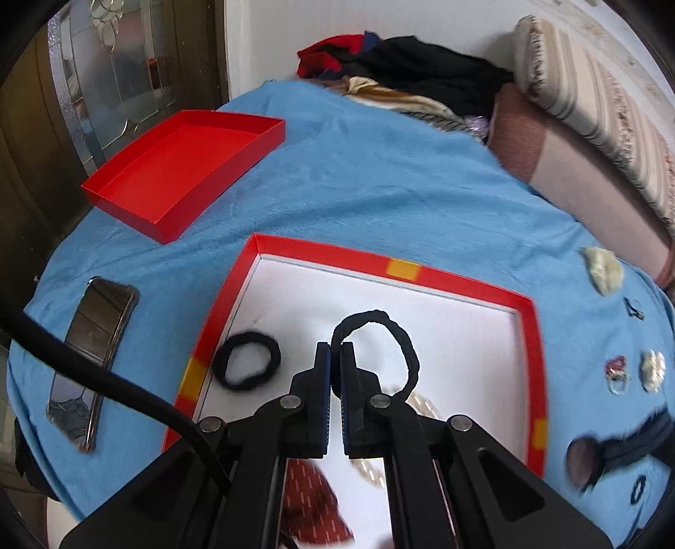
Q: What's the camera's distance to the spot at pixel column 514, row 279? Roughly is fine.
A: approximately 25 cm
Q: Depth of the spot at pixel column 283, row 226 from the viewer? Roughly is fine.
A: approximately 24 cm
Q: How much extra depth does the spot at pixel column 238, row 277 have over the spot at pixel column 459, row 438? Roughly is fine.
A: approximately 13 cm
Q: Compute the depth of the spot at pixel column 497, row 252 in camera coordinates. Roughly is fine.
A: approximately 26 cm
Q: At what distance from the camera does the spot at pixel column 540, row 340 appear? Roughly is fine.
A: approximately 17 cm
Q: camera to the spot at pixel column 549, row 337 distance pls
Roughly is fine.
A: approximately 21 cm
